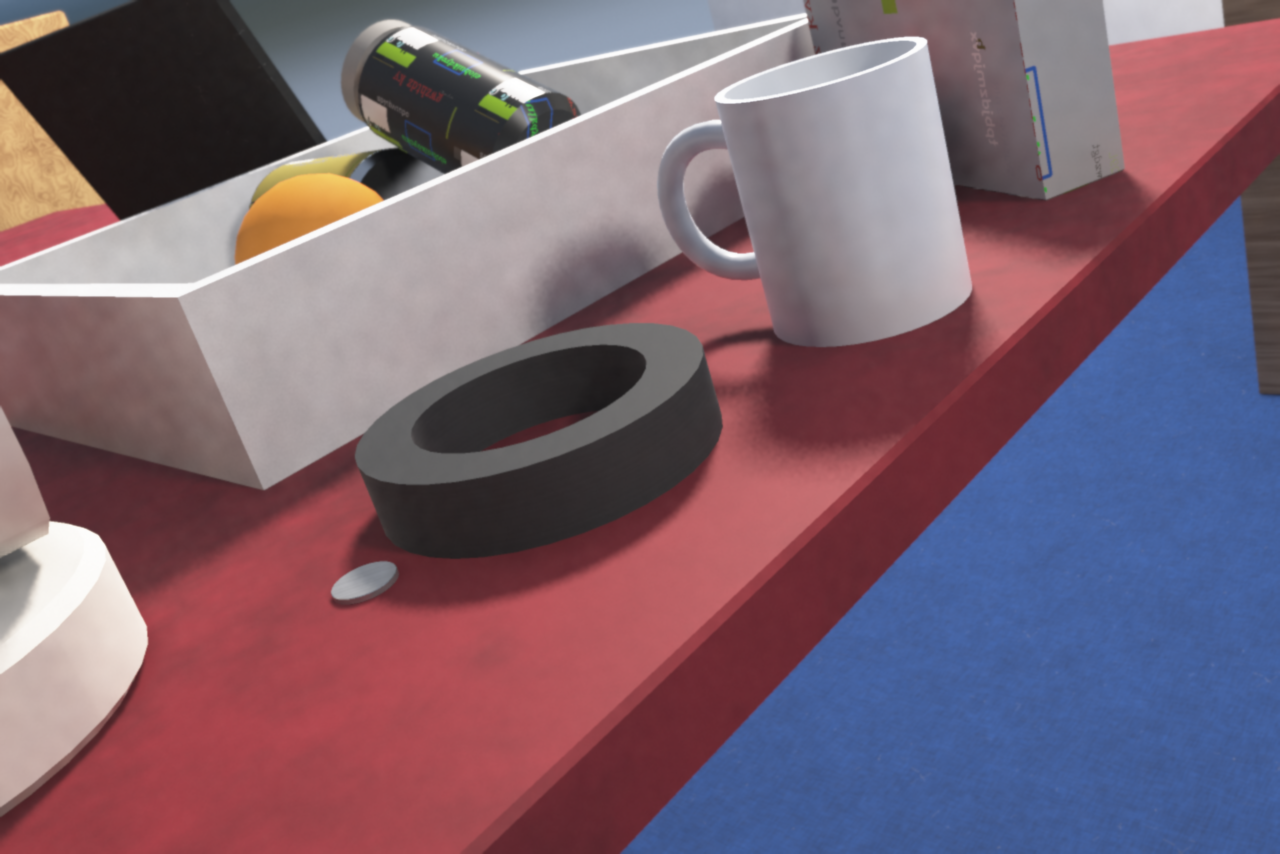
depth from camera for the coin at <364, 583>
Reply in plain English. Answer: From the viewpoint of this photo, the coin at <364, 583> is 13.3 inches away.
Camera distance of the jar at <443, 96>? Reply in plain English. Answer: The distance from the camera to the jar at <443, 96> is 22.5 inches.
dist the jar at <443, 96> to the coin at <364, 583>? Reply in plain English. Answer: Going straight from the jar at <443, 96> to the coin at <364, 583> covers 12.1 inches.
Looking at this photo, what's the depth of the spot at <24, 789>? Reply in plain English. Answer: The spot at <24, 789> is at a depth of 11.1 inches.
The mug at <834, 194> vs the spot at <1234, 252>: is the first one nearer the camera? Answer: Yes
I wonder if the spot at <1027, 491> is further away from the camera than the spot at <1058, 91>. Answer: Yes
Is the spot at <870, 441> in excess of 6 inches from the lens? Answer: Yes
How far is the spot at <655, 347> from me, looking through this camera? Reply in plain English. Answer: The z-distance from the camera to the spot at <655, 347> is 15.0 inches.
